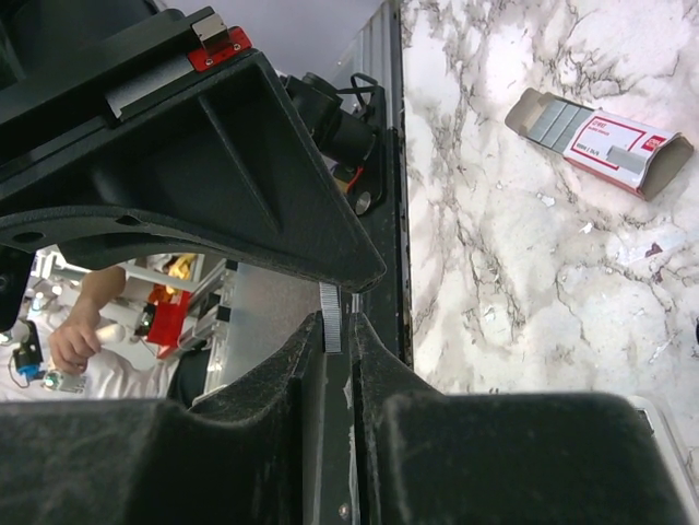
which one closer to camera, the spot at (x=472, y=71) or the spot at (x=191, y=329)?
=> The spot at (x=472, y=71).
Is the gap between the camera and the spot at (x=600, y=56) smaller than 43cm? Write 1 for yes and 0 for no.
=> 1
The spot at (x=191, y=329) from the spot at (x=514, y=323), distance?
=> 84.9cm.
